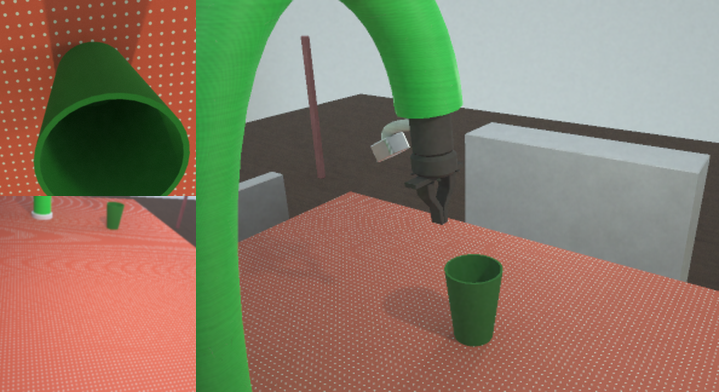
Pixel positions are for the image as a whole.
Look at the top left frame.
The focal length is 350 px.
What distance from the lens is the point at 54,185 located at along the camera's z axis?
0.18 m

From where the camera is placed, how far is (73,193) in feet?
0.63

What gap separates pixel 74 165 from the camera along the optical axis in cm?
21.0

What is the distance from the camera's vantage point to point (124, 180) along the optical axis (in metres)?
0.21

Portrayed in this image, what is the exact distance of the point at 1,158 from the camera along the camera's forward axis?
0.29m

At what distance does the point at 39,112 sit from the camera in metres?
0.27

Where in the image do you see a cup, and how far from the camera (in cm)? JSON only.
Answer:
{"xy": [107, 138], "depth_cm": 23.9}

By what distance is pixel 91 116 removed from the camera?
26.0 centimetres
